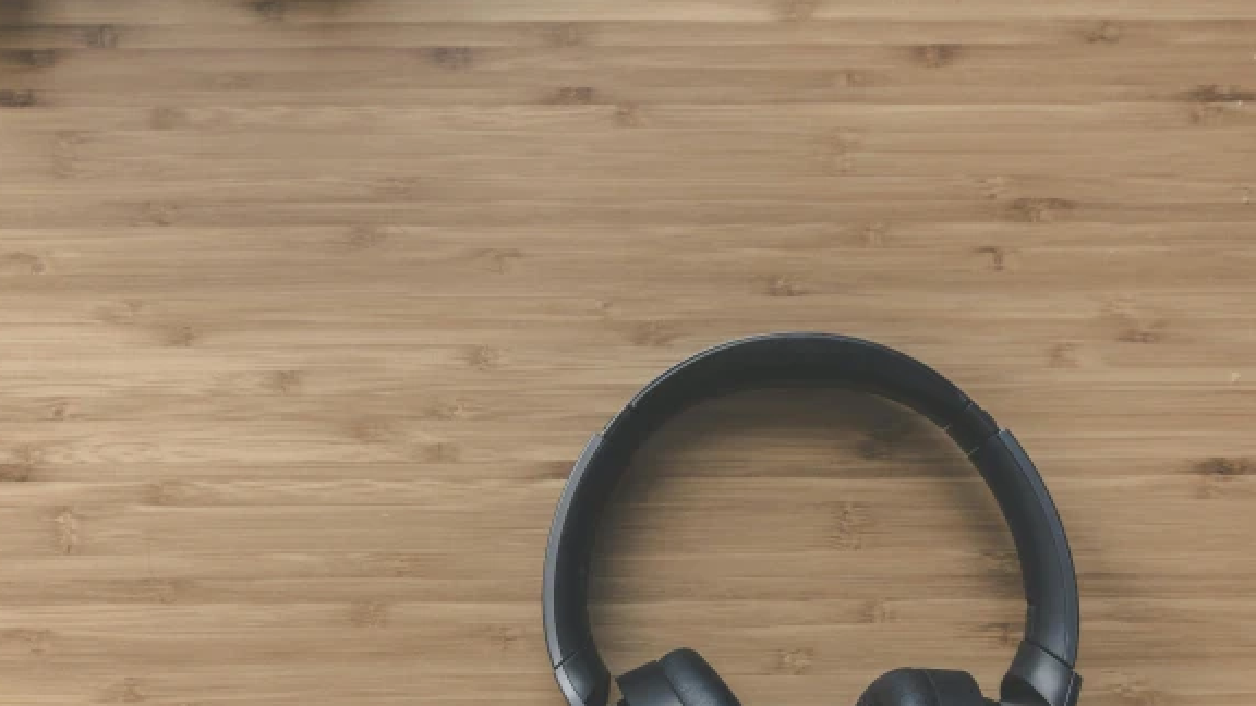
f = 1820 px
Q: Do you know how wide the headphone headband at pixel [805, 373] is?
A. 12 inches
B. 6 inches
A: B.
